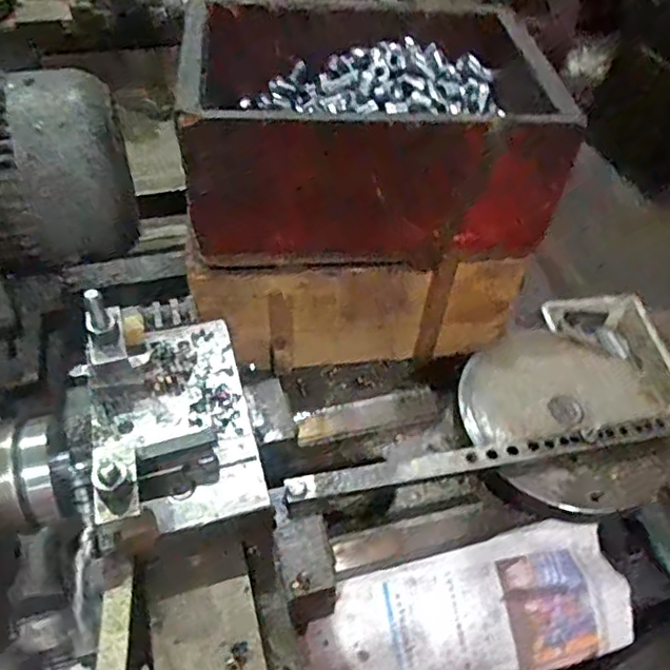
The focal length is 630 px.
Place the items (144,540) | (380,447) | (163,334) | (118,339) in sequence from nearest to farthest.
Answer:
(144,540) → (118,339) → (163,334) → (380,447)

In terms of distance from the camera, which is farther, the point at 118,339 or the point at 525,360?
the point at 525,360

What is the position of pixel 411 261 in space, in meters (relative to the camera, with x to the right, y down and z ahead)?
(0.078, -0.075, 0.646)

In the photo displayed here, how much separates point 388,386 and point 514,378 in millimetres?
196

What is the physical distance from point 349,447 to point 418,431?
66mm

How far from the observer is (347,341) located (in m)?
0.717

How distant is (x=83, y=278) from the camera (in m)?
0.849

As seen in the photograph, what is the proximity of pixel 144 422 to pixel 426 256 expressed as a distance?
0.325 metres

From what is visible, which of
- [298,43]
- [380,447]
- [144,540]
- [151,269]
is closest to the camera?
[144,540]

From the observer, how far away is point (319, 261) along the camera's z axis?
0.628 meters

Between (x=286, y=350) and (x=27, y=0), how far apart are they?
34.79 inches

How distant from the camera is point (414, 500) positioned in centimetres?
53.7

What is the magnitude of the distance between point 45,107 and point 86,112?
36 millimetres

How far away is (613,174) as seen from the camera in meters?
2.474

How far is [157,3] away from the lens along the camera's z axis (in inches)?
41.28

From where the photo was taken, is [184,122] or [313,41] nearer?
[184,122]

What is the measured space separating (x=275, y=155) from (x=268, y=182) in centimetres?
2.5

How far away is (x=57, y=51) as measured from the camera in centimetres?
118.5

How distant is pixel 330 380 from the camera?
75.0 cm

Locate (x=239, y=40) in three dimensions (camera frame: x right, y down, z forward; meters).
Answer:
(-0.103, -0.319, 0.695)

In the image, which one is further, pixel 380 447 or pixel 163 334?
pixel 380 447

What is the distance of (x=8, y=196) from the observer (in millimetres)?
585

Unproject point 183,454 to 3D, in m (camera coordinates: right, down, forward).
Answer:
(-0.103, 0.082, 0.430)
